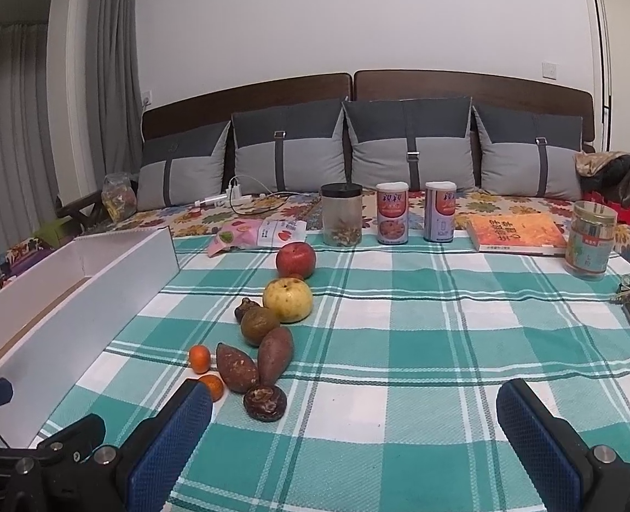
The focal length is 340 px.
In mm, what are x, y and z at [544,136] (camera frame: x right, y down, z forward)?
(1010, -572, 1196)

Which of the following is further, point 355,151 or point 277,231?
point 355,151

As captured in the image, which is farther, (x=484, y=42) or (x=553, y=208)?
(x=484, y=42)

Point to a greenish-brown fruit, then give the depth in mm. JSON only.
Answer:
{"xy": [259, 327], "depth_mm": 396}

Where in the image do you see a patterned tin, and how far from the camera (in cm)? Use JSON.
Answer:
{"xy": [591, 239], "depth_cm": 43.5}

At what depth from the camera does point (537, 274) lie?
1.620 feet

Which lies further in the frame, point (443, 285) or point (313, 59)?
point (313, 59)

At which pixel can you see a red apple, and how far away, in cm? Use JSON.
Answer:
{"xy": [295, 260], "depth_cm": 54.7}

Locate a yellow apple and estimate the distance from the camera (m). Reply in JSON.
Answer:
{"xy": [287, 299], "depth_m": 0.435}

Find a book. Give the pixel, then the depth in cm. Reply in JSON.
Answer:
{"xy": [517, 233], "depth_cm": 60.9}

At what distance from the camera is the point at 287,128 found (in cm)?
147.3

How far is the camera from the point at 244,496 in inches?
8.65

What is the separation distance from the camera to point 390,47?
1.44 m

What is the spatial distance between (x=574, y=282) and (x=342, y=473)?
1.634ft

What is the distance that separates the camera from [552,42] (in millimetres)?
1208

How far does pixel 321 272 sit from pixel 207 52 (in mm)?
1737

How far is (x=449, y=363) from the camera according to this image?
34.0 centimetres

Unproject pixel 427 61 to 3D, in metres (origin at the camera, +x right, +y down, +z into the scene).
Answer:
(0.531, -0.993, 1.420)

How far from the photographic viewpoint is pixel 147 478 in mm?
63

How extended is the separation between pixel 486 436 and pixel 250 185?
1.46 meters

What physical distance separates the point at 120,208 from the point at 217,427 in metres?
1.61

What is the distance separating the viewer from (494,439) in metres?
0.23

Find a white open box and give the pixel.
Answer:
(45, 312)
